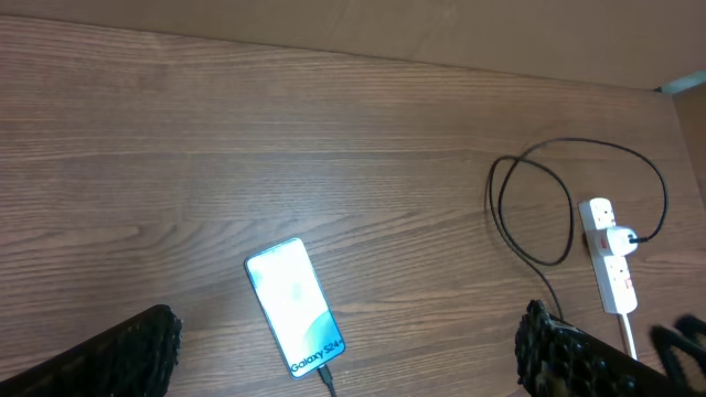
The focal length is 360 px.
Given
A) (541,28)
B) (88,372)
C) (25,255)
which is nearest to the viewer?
(88,372)

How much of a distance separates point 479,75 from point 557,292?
0.41m

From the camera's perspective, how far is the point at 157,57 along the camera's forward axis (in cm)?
46.0

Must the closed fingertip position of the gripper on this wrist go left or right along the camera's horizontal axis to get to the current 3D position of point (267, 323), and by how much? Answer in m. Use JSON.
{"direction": "left", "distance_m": 0.106}

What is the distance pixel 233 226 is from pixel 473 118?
441mm

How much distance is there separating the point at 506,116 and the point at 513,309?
0.34m

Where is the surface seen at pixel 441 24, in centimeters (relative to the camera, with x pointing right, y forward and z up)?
(12.9, 52.4, 25.6)

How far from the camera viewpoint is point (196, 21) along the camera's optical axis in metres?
0.46

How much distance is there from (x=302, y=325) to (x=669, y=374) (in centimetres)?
38.3

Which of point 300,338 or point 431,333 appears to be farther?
point 431,333

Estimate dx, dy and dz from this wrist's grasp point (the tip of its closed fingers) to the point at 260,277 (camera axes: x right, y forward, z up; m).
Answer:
(-0.114, 0.345, -0.062)

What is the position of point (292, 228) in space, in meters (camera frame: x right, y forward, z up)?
(-0.081, 0.475, -0.039)

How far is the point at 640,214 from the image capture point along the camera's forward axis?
74.0 cm

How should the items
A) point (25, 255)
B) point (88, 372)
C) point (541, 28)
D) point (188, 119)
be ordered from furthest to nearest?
point (541, 28) → point (188, 119) → point (25, 255) → point (88, 372)

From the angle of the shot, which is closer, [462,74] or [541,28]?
[541,28]

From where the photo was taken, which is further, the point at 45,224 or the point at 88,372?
the point at 45,224

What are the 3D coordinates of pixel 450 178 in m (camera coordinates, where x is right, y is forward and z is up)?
(0.157, 0.585, 0.034)

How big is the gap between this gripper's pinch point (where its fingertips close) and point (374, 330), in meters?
0.42

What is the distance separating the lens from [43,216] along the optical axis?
38.3cm

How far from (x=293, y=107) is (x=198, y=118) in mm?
129

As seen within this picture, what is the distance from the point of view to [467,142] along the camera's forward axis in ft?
2.01

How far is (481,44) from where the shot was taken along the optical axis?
1.920 ft

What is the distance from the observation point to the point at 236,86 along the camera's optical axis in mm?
489

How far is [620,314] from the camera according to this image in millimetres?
639

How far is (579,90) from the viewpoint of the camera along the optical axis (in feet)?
2.47

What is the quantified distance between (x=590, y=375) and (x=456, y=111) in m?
0.59

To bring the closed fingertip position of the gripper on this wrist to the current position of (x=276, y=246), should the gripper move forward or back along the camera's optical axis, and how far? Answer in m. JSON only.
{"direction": "forward", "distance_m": 0.361}
